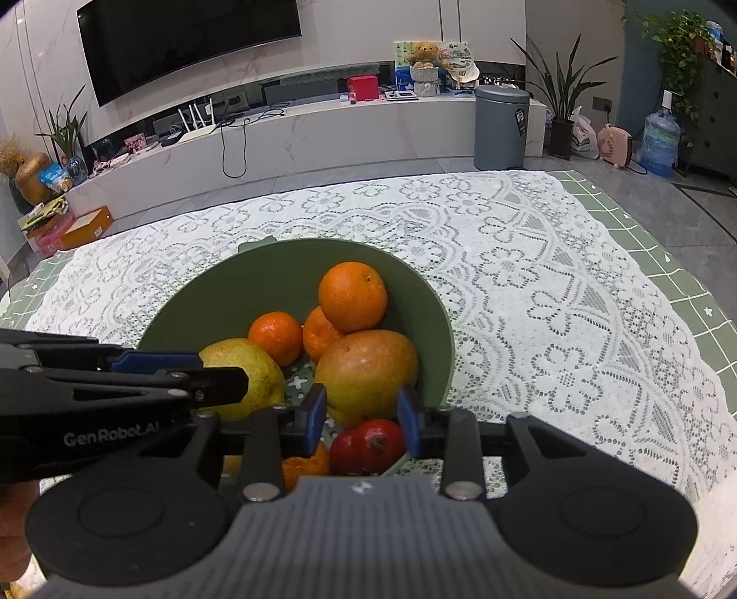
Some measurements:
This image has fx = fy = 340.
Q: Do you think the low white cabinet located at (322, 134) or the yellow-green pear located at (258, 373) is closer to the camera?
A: The yellow-green pear is closer.
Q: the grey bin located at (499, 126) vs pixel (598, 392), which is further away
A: The grey bin located at (499, 126) is the more distant one.
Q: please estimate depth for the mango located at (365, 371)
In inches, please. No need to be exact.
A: It's about 8 inches away.
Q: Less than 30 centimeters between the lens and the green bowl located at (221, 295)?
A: yes
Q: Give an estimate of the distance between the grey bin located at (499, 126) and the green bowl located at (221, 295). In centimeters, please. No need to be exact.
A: Roughly 147 centimeters.
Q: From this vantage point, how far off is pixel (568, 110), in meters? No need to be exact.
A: It's roughly 1.42 meters from the lens.
